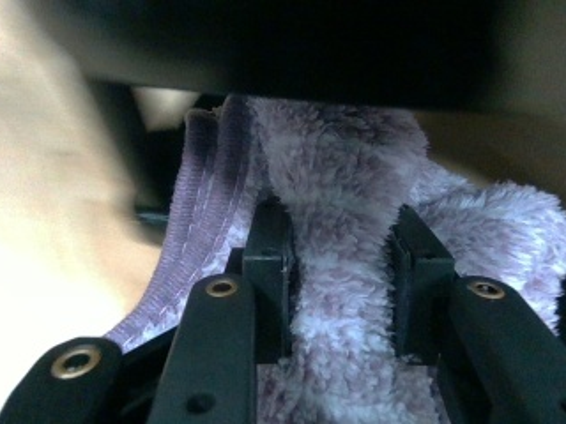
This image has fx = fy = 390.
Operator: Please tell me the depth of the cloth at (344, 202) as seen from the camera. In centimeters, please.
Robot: 9 centimeters
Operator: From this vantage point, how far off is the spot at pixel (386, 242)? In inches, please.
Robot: 3 inches
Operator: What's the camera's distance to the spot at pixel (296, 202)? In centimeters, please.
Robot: 9 centimeters
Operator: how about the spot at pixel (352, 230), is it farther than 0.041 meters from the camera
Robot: yep
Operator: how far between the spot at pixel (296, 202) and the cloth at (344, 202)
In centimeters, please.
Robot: 1 centimeter
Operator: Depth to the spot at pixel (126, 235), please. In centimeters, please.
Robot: 13 centimeters
